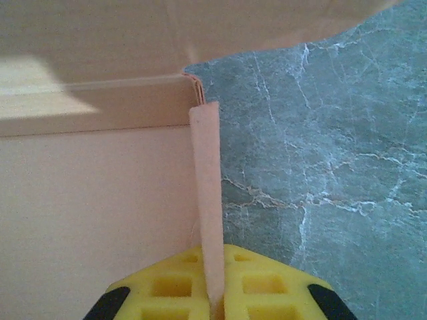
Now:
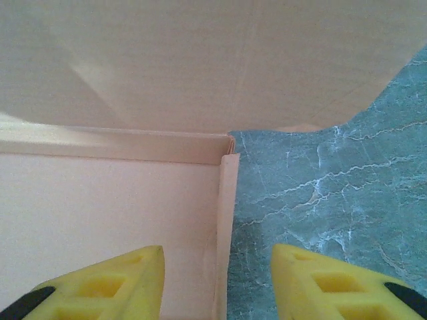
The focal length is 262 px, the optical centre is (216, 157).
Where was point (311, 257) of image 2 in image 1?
on the gripper
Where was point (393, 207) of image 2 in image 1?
out of view
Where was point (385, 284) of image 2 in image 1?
on the gripper
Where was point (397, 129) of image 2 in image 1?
out of view
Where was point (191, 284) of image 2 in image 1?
out of view
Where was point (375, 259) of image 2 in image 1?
out of view
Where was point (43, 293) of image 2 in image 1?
on the gripper
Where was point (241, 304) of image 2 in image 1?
out of view
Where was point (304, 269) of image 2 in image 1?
on the gripper
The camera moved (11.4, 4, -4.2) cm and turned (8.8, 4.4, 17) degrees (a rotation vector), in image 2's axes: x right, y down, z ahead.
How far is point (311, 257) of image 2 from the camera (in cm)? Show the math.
In image 1: it moves with the camera, so can't triangulate
Depth by eye ≈ 7.8 cm
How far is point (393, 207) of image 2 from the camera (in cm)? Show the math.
In image 1: out of view, so can't triangulate
Depth by eye ≈ 14.5 cm
